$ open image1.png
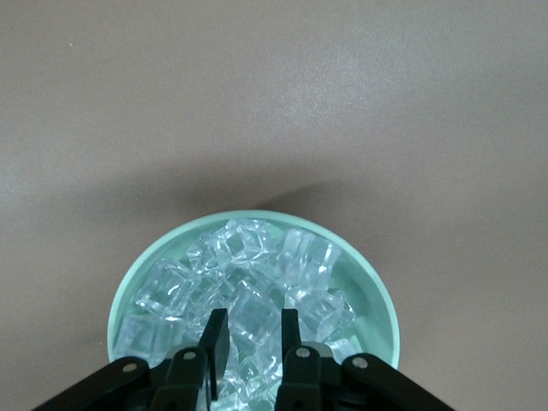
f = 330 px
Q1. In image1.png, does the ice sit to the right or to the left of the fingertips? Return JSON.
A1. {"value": "left"}

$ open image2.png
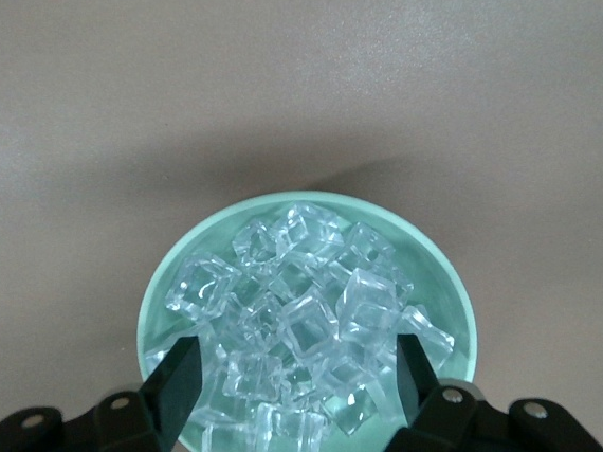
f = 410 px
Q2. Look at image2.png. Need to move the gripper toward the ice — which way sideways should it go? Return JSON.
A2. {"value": "left"}

